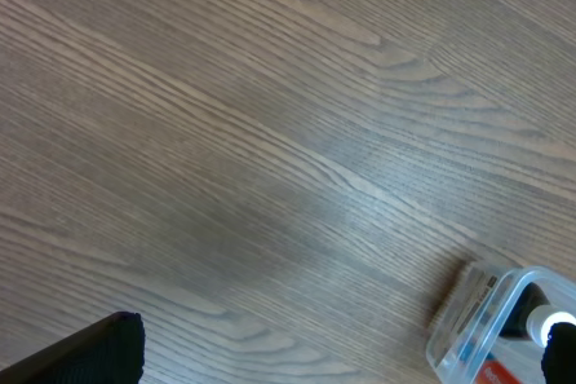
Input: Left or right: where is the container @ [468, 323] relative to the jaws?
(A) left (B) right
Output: B
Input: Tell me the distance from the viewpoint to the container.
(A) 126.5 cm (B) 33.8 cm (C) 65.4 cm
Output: B
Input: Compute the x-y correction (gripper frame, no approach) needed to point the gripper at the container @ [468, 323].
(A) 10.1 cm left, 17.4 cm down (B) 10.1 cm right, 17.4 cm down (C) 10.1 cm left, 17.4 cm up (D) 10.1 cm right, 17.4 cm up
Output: B
